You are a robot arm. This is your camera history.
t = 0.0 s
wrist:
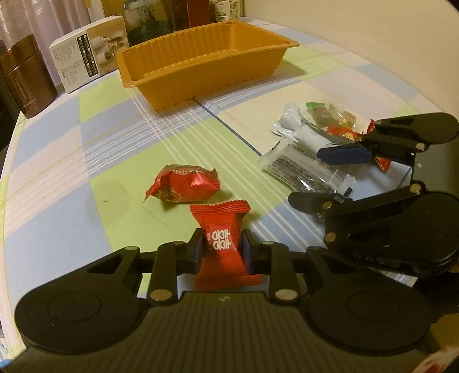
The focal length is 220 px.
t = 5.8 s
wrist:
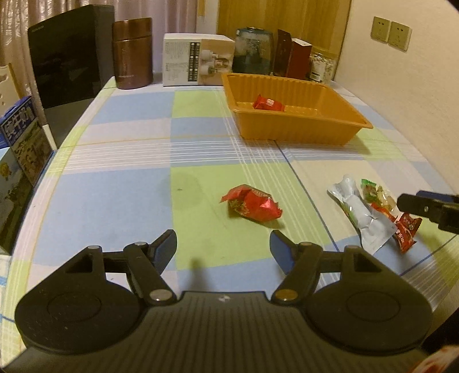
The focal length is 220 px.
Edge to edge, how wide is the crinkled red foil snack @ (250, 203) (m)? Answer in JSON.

{"estimate_m": 0.035}

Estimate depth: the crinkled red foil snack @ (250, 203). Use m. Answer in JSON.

{"estimate_m": 0.224}

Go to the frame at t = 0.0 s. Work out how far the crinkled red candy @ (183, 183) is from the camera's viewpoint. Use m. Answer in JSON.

{"estimate_m": 0.178}

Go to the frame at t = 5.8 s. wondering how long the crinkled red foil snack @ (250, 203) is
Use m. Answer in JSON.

{"estimate_m": 0.062}

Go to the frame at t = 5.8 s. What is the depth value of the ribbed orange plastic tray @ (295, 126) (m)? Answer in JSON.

{"estimate_m": 0.330}

